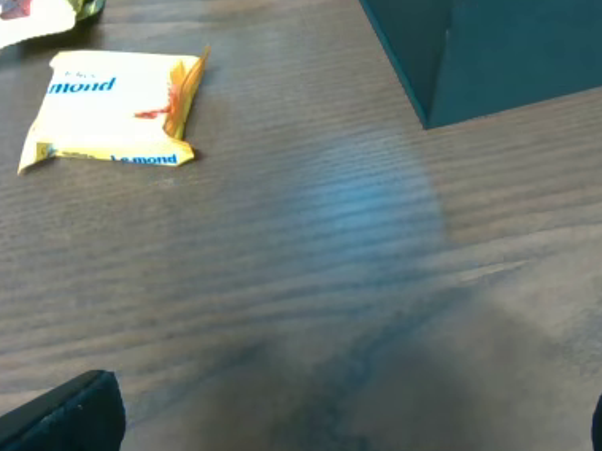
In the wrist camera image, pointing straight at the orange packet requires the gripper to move up.
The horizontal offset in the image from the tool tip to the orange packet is 102mm to the left.
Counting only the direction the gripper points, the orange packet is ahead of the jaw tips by 142mm.
